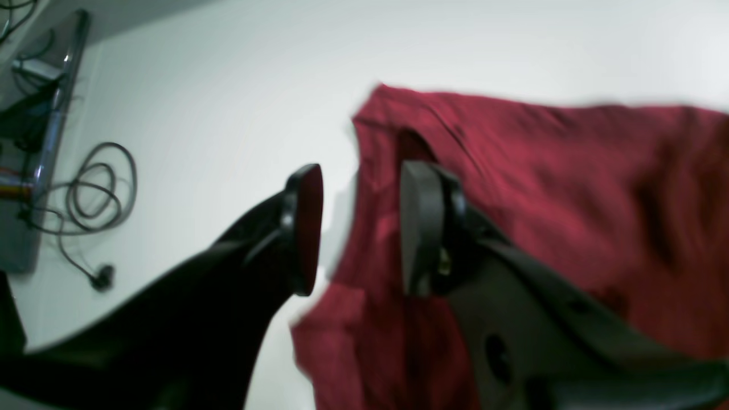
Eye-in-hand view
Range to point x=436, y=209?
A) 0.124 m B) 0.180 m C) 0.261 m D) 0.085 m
D
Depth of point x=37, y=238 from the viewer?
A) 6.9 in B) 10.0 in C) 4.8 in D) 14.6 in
D
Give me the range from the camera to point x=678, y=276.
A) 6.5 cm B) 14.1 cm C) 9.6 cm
B
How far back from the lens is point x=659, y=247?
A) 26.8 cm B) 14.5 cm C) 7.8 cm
B
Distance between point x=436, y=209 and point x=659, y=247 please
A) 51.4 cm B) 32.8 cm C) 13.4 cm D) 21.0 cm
C
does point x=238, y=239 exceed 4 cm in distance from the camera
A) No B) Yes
B
